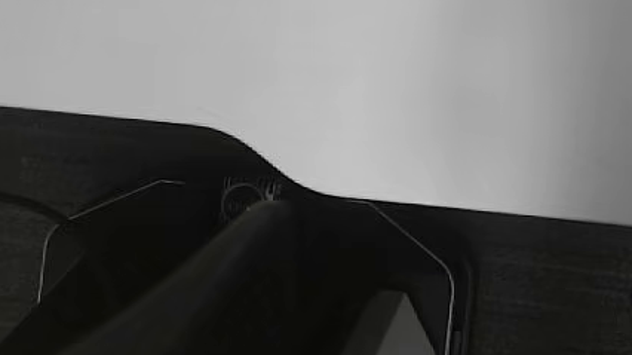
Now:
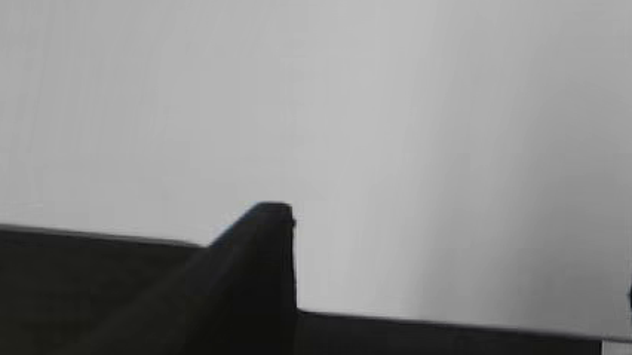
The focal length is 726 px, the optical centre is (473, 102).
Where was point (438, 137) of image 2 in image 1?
[469, 18]
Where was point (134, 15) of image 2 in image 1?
out of view
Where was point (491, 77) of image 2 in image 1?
out of view
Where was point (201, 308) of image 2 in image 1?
on the gripper
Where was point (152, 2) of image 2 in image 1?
out of view
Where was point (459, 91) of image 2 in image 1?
out of view
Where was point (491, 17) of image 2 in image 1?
out of view
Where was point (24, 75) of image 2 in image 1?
out of view
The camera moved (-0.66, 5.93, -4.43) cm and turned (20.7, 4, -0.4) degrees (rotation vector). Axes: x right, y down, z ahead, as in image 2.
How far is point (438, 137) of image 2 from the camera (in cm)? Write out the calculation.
In image 1: (469, 18)
Lens distortion: small
With the camera's turn undone = (469, 18) rotated by (-20.7, -4, 0.4) degrees = (417, 284)
Shift in y = 284 − 137 = 147 px
Pixels from centre = 284 − 102 = 182 px
Depth = (focal length × move down − pixels from centre × move ahead) ÷ shift = (726 × 5.93 − 182 × (-4.43)) ÷ 147 = (4305.18 − (-806.26)) ÷ 147 = 5111.44 ÷ 147 = 34.8 cm
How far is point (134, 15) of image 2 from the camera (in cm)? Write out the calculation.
In image 1: out of view, so can't triangulate
Estimated depth ≈ 36.5 cm
